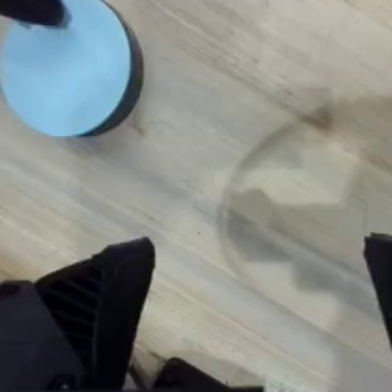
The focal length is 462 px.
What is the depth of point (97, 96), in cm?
36.8
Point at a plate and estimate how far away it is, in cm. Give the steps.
Location: (70, 72)
Endpoints: (9, 106), (132, 35)
Span in the image = √((132 − 9)² + (106 − 35)²) = 142 px
Real span ≈ 11.9 cm
Distance from the camera = focal length × real span / span in the image = 462 × 11.9 / 142 = 38.7 cm
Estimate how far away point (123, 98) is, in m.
0.37
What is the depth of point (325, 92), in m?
0.36
